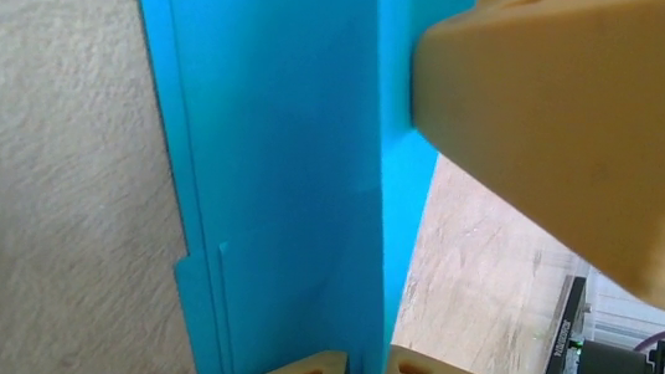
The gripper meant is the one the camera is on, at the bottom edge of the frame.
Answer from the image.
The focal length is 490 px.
The gripper needs to line up with the teal paper sheet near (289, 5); what side-to-side move does that take?
9 mm left
What distance is the teal paper sheet from the camera at?
66 mm
